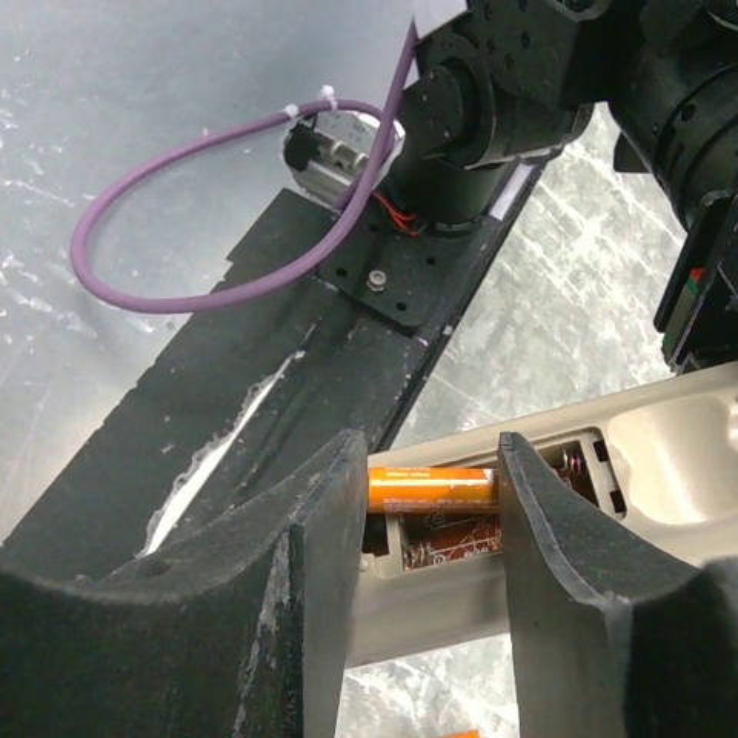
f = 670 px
the orange battery at (408, 488) offset left or right - Left: 5 millimeters.
